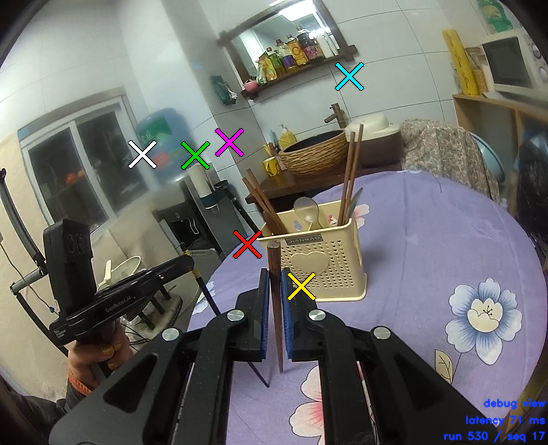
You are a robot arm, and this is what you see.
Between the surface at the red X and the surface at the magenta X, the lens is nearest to the surface at the red X.
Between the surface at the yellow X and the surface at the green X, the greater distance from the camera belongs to the surface at the green X.
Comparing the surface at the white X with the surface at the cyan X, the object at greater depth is the surface at the white X.
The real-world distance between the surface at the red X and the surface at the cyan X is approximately 107.2 centimeters.
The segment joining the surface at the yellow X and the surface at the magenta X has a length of 95.6 centimeters.
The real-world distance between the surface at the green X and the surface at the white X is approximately 38.6 centimeters.
